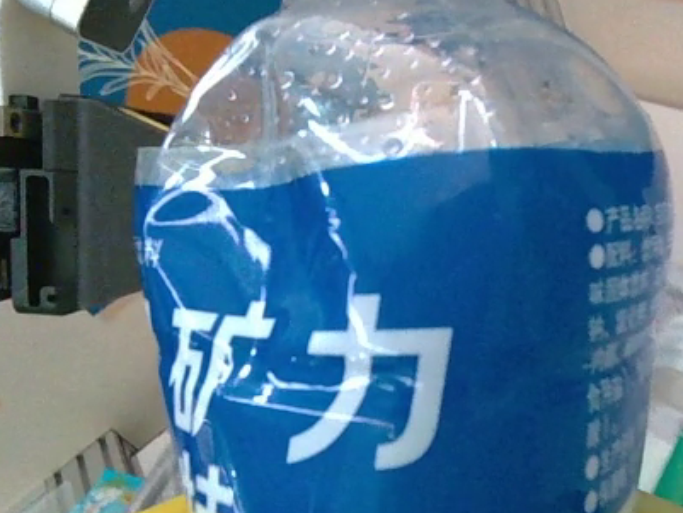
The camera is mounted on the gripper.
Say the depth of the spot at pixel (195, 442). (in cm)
Approximately 6 centimeters.
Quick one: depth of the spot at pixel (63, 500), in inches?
Approximately 29 inches.
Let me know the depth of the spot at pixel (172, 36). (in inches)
Approximately 26 inches.
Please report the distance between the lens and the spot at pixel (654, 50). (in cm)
Approximately 74 centimeters.
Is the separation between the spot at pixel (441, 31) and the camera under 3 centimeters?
Nope.
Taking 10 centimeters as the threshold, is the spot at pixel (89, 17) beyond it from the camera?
Yep.
